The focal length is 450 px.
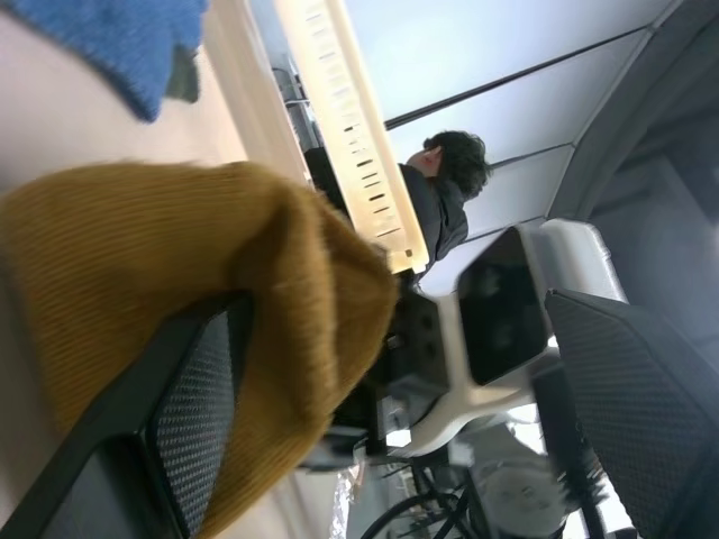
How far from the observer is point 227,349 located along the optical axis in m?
0.08

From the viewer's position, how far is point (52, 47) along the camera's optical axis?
0.13 metres

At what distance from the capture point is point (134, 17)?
0.16m

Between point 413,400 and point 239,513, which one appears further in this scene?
point 413,400

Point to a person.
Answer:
(448, 191)

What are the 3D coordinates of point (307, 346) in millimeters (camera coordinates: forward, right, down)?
(92, -11, 16)

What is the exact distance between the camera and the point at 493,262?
142mm

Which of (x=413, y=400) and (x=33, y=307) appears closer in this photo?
(x=33, y=307)

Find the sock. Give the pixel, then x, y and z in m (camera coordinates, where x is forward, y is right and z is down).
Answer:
(169,246), at (0.086, -0.038, -0.005)

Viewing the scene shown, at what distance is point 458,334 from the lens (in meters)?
0.15

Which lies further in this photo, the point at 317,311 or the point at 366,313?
the point at 366,313

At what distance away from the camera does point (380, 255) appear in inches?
4.70

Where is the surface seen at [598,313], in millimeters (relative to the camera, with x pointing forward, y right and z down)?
(77, 41, 7)

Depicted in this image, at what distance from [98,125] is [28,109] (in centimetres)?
2.9

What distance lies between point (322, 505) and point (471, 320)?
0.435 feet

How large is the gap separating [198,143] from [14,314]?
6.60 inches

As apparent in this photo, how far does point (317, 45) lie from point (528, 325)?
0.29 m

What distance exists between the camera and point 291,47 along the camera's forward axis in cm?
34.3

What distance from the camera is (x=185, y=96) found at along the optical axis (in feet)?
0.68
